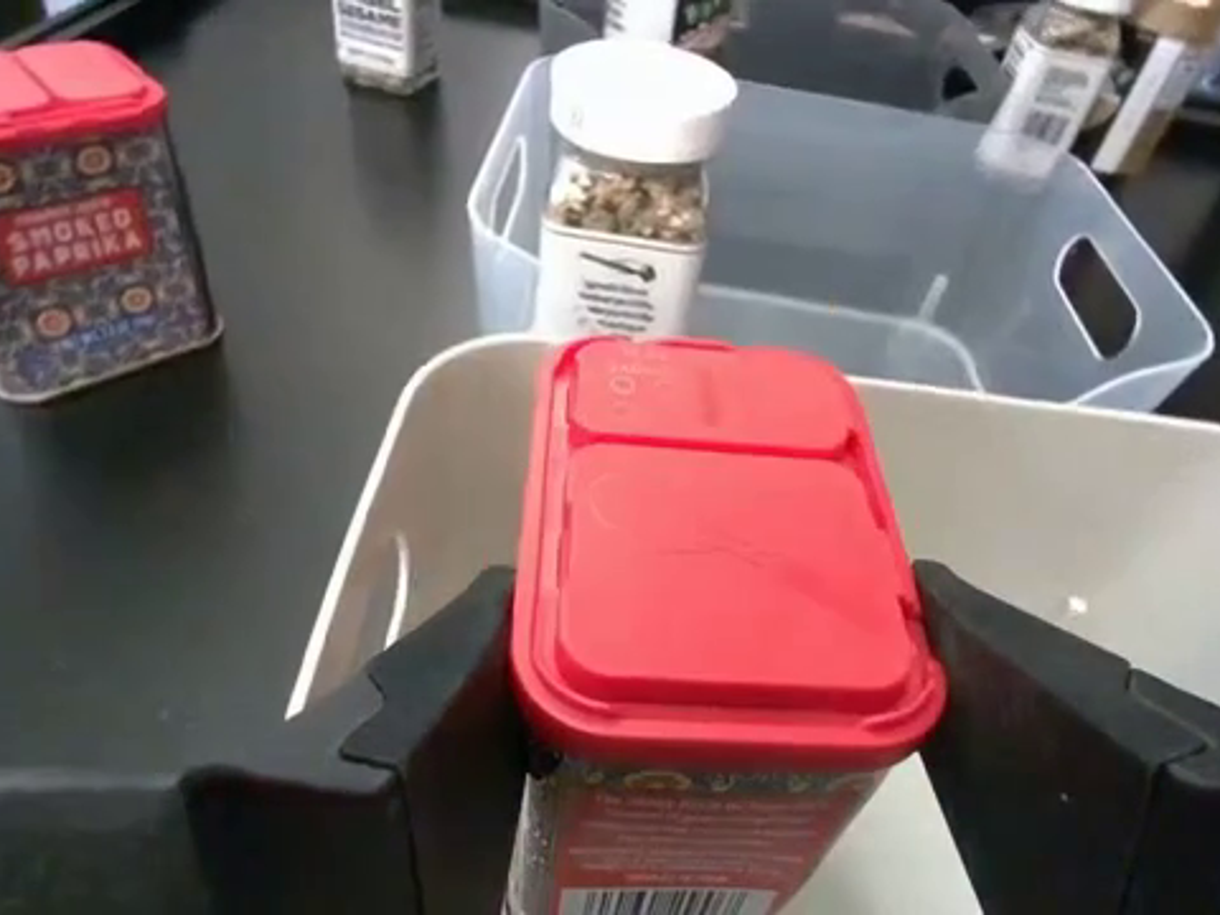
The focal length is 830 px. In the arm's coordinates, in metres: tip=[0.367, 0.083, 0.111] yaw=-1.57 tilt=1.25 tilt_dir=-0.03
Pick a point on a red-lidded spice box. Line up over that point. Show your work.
Red-lidded spice box: pixel (712, 529)
Where the gripper would land: (713, 608)
Error right in the picture ≈ -0.004 m
Error up in the picture ≈ -0.004 m
Picture right, in the arm's axes = (cos(yaw), sin(yaw)) = (cos(-1.57), sin(-1.57)) = (0.001, -1.000)
Picture up, in the arm's axes = (-sin(yaw), cos(yaw)) = (1.000, 0.001)
Move = error right × picture right + error up × picture up = -0.004 × (0.001, -1.000) + (-0.004) × (1.000, 0.001) = (-0.004, 0.004) m
New position = tip + move = (0.367, 0.083) + (-0.004, 0.004) = (0.363, 0.087) m
Distance to move = √((-0.004)² + 0.004²) = 0.006 m
Already lined up (within 0.02 m)? 0.006 < 0.02, so yes
